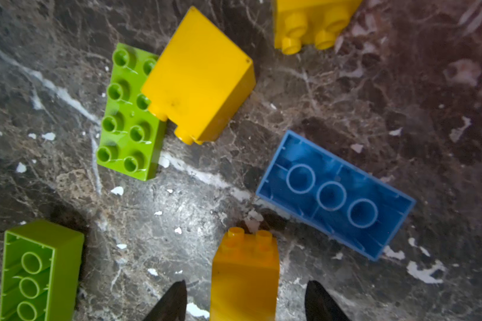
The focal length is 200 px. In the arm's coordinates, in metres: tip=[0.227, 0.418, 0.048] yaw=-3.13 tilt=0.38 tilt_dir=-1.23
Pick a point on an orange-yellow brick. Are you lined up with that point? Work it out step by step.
Orange-yellow brick: at (244, 286)
Going straight down, the gripper lands at: (242, 291)
Gap right in the image ≈ 0.001 m
Gap up in the image ≈ 0.003 m
Image right, in the arm's axes = (cos(yaw), sin(yaw)) = (cos(-3.13), sin(-3.13)) = (-1.000, -0.012)
Image up, in the arm's axes = (-sin(yaw), cos(yaw)) = (0.012, -1.000)
Move = gap right × image right + gap up × image up = 0.001 × (-1.000, -0.012) + 0.003 × (0.012, -1.000) = (-0.001, -0.003) m
Target = tip + move = (0.227, 0.418) + (-0.001, -0.003) = (0.226, 0.415) m
Distance to move = √((-0.001)² + (-0.003)²) = 0.003 m
Lined up (within 0.02 m)? 0.003 < 0.02, so yes
